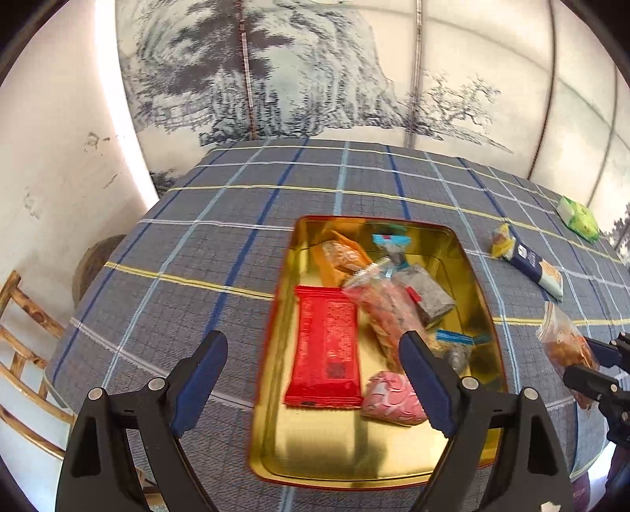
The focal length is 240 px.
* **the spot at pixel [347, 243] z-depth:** 24.1 centimetres
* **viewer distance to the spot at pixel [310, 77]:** 53.1 centimetres
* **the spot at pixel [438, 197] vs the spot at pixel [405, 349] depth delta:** 27.3 centimetres
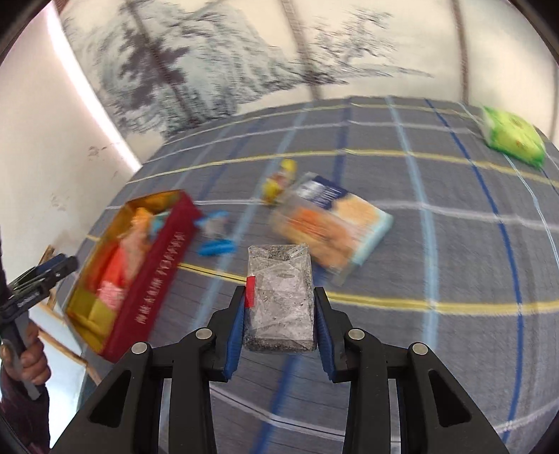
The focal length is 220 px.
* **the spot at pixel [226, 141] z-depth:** 47.1 centimetres
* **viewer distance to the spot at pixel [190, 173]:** 41.9 centimetres
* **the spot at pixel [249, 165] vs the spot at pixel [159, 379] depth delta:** 29.6 centimetres
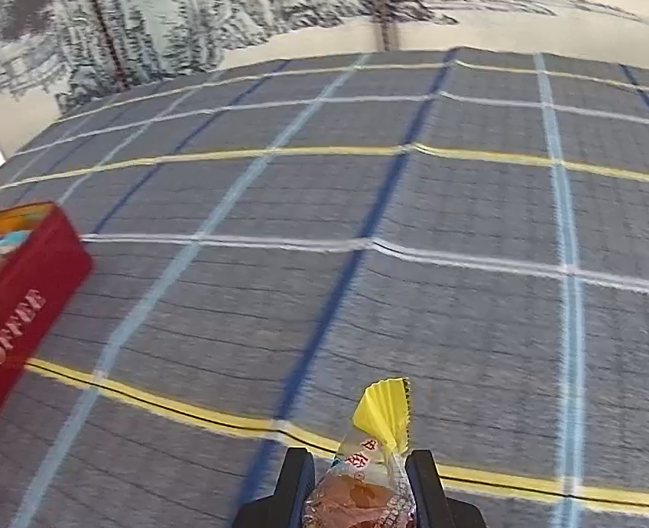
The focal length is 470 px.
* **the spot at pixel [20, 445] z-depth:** 18.1 centimetres
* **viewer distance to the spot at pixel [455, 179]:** 27.5 centimetres
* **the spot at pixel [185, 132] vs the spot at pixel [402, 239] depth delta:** 20.3 centimetres
